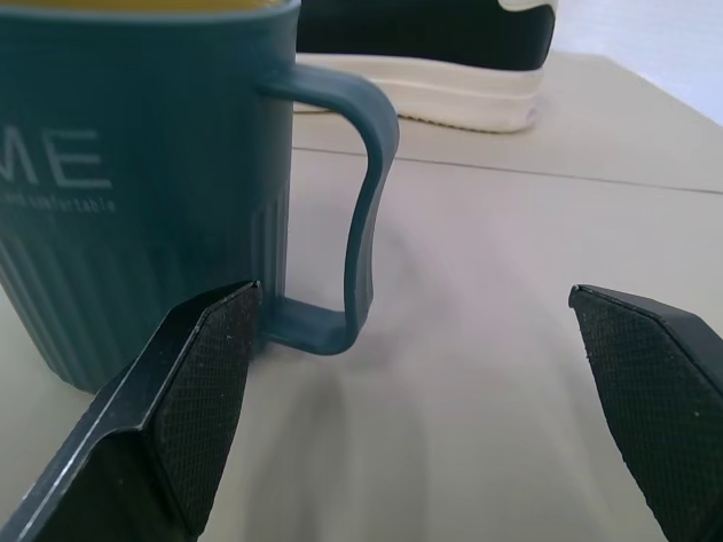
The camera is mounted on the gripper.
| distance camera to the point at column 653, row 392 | 7.4 centimeters |
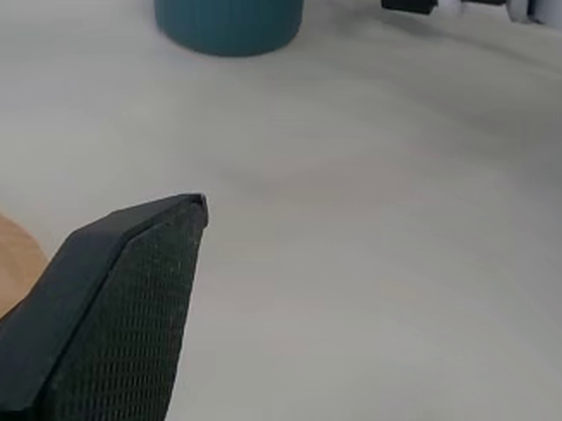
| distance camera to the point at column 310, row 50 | 34.5 centimeters |
